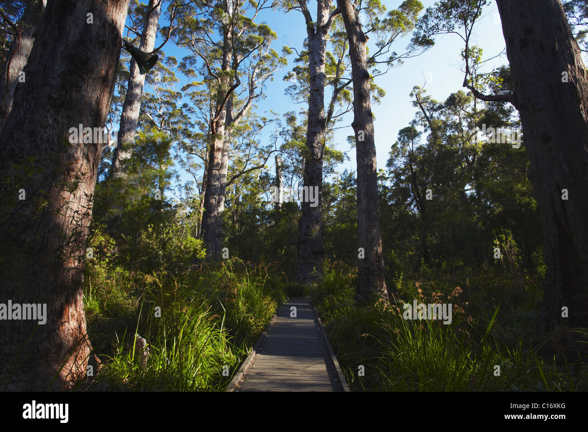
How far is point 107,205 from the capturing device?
9.54 feet

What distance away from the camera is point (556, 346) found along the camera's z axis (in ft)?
10.00

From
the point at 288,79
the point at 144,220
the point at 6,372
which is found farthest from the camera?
the point at 288,79

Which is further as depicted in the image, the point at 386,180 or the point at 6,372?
the point at 386,180

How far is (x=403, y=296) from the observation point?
7512mm

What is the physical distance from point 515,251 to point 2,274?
34.6ft

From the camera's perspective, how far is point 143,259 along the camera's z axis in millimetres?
6184

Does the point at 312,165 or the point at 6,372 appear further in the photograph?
the point at 312,165

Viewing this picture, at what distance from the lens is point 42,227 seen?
2.73 m

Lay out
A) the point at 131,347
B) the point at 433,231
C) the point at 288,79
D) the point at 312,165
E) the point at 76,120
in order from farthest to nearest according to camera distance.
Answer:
the point at 288,79 > the point at 433,231 > the point at 312,165 > the point at 131,347 > the point at 76,120

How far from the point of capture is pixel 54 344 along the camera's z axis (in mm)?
2738

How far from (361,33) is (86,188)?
26.9ft

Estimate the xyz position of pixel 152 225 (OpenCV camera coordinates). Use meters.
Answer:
(-3.33, 0.23, 7.06)

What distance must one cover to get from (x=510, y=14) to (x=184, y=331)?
6.81m

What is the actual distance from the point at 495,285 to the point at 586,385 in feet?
16.4

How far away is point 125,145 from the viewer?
10.8m

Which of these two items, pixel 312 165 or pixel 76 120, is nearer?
pixel 76 120

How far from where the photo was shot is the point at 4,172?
2.72 metres

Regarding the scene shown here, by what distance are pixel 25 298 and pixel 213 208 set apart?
1188 cm

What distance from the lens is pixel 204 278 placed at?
5.82 metres

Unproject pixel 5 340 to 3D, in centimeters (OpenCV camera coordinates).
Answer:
(-248, 107, 258)

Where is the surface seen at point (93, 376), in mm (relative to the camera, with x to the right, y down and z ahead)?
(-1931, 1548, 2883)

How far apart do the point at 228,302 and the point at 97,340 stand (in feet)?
7.03
